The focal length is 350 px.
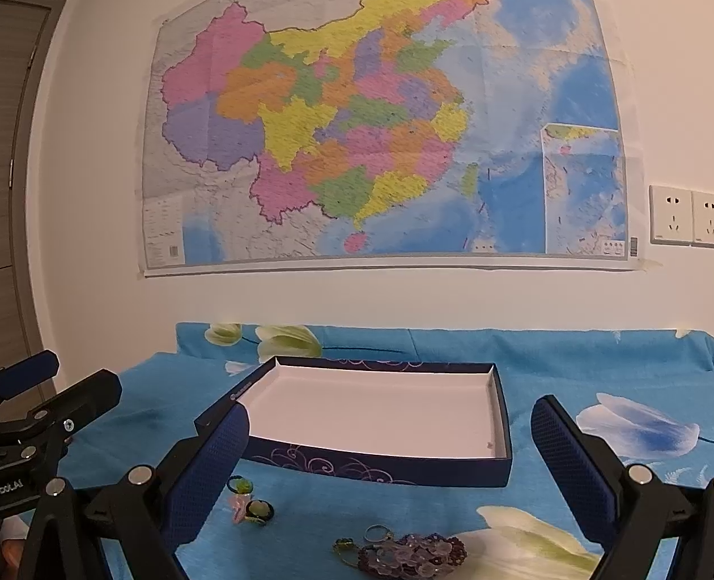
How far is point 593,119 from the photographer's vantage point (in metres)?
0.370

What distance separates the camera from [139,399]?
400 millimetres

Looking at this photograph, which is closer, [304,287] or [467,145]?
[467,145]

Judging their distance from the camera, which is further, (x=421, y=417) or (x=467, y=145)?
(x=467, y=145)

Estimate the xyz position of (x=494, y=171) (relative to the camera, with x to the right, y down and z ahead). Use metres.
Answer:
(0.186, -0.166, 0.434)

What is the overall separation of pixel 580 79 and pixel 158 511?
1.965 ft

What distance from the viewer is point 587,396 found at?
326mm

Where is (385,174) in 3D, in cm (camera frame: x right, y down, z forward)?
(3.9, -16.7, 48.0)

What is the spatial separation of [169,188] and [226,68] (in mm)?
263

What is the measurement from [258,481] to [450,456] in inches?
6.81

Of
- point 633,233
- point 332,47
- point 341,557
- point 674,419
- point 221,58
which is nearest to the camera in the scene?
point 341,557

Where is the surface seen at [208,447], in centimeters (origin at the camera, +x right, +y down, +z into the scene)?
(-4.0, 4.0, 7.8)

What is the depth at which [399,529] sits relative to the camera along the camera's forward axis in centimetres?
20.3

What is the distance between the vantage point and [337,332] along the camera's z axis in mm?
535

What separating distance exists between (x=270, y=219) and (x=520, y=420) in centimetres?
46.7

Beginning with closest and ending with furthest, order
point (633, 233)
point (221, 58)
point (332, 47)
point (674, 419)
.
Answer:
point (674, 419), point (633, 233), point (332, 47), point (221, 58)

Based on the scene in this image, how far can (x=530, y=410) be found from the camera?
1.064 ft

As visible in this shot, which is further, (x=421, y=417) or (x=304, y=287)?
(x=304, y=287)

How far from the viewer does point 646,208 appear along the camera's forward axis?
36.7 centimetres

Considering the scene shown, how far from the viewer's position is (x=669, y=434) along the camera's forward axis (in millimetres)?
215

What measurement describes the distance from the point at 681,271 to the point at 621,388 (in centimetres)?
23.3

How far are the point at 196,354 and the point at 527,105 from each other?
2.314 feet

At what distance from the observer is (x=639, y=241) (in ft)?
1.247
